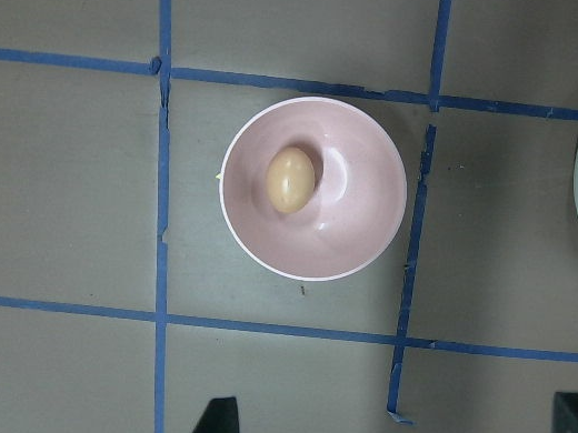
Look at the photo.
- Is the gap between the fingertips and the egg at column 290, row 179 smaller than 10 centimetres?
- no
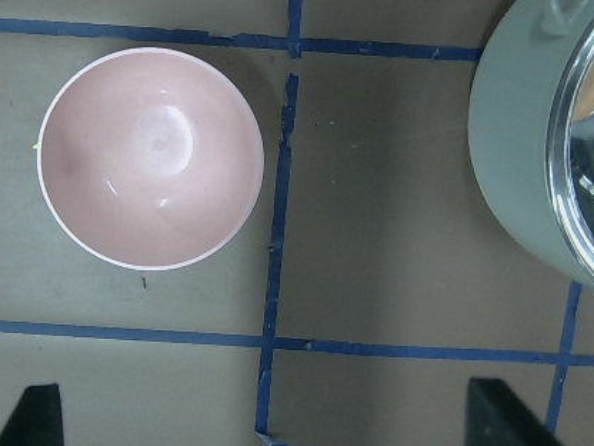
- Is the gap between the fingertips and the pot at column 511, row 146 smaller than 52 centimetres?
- yes
